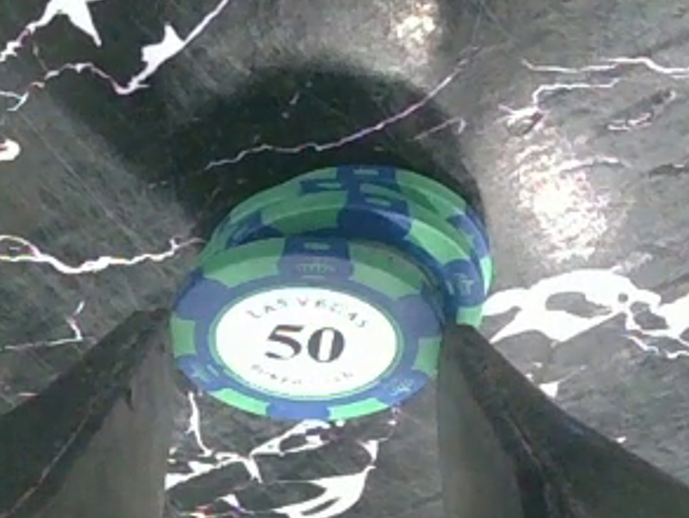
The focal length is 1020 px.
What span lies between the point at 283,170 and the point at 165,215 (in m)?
0.02

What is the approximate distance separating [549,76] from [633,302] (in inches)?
1.95

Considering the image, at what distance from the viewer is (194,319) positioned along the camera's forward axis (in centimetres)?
14.4

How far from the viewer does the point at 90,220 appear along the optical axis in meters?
0.16

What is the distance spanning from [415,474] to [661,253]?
0.246 ft

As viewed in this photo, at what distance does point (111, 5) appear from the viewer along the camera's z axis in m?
0.13

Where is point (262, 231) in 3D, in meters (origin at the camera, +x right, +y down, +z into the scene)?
(-0.012, -0.004, 0.145)

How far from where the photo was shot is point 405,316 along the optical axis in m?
0.14

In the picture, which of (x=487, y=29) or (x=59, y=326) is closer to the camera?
(x=487, y=29)

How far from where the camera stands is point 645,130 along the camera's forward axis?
145 millimetres

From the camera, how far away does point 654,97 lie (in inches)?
5.54

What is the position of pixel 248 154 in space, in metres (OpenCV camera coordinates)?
(-0.014, -0.016, 0.151)

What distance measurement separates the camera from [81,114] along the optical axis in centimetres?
14.6

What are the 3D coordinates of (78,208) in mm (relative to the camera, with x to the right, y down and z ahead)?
(-42, -8, 160)

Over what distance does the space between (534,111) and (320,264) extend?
0.04 meters

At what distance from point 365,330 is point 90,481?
0.06 meters

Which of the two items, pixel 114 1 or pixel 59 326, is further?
pixel 59 326

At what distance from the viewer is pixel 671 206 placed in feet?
0.51

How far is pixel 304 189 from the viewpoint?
5.81 inches
